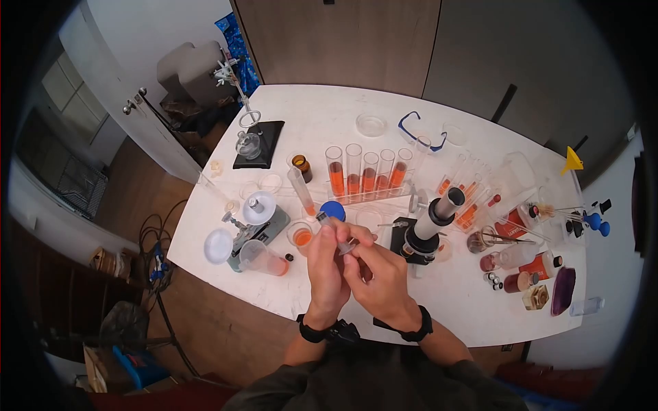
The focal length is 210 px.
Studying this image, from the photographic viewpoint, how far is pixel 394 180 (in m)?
0.469

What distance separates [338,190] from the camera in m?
0.473

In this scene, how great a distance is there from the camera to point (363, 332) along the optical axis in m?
0.361

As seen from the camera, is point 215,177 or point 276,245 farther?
point 215,177

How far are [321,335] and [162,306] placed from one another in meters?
1.280

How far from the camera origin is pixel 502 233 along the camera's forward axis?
0.412 m

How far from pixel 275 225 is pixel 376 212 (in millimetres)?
244

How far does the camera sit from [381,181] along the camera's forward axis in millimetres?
474

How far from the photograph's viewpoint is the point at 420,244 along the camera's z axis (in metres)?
0.303

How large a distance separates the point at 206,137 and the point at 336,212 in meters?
1.156

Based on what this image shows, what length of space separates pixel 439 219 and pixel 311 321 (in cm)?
22.6

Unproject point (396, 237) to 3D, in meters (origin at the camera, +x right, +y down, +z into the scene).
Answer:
(0.128, 0.062, 0.378)

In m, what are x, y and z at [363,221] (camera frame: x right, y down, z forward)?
(0.082, 0.038, 0.490)

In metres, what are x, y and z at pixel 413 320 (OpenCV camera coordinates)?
(0.120, 0.164, 0.247)

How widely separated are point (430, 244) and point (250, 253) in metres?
0.385

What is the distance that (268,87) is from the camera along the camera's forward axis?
0.769 meters

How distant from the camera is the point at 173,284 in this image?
1.139 meters

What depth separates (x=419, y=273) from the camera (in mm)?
415

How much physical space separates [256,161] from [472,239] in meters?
0.635
